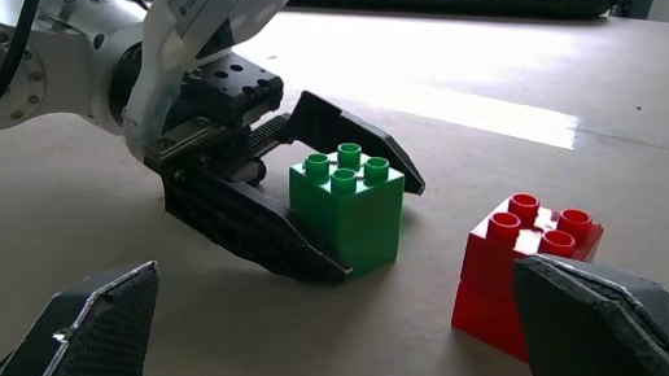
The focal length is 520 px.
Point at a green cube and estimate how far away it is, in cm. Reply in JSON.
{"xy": [345, 192], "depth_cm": 18.6}
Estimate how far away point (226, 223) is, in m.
0.201
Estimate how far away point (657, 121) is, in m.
0.331
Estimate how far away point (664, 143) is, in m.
0.303
